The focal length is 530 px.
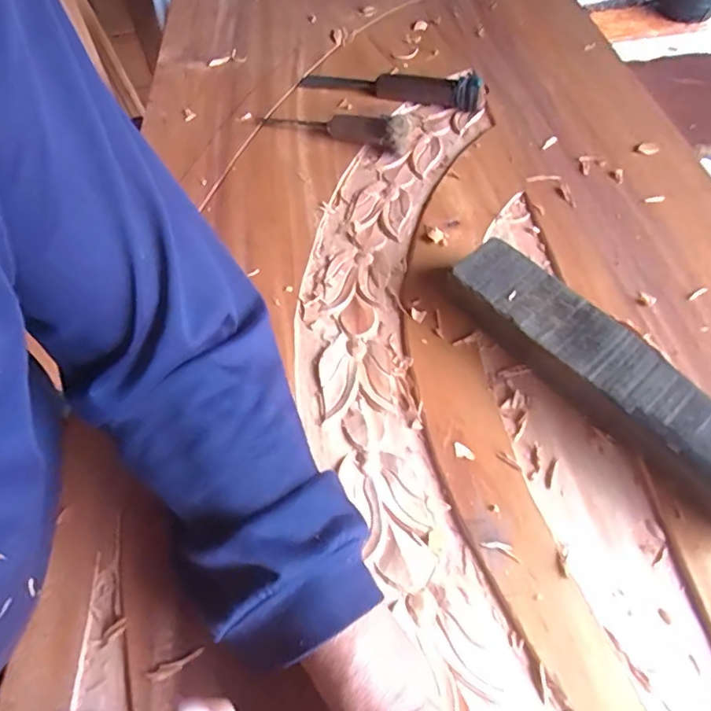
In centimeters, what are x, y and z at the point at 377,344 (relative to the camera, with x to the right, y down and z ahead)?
(1.8, -1.0, 43.4)

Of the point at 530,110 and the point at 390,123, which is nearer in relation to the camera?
the point at 390,123

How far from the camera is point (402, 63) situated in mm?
635

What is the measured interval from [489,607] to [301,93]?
57.6 centimetres

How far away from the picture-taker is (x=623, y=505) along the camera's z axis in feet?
1.177

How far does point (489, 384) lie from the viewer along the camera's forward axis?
16.07 inches

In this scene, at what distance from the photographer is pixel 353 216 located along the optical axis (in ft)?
1.675

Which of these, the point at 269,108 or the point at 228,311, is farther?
the point at 269,108

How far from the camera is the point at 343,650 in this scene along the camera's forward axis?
0.263 metres

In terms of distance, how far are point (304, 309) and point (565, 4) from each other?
0.542 m

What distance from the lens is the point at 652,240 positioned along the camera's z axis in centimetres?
46.8

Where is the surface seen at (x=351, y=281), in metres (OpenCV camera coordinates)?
(-0.004, -0.066, 0.469)

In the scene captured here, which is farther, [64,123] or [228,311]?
[228,311]

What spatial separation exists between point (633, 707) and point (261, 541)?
220 mm

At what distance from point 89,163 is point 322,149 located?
37.5 cm

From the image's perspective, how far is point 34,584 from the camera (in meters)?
0.330

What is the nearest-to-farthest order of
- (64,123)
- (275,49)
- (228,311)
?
(64,123), (228,311), (275,49)

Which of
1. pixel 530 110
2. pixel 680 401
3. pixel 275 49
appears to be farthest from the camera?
pixel 275 49

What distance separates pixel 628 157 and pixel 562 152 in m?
0.067

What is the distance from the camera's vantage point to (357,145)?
55.8 cm

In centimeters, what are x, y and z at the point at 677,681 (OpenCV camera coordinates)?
(17.7, 17.8, 30.8)

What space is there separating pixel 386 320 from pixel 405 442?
0.357 feet

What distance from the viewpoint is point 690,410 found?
1.108 feet
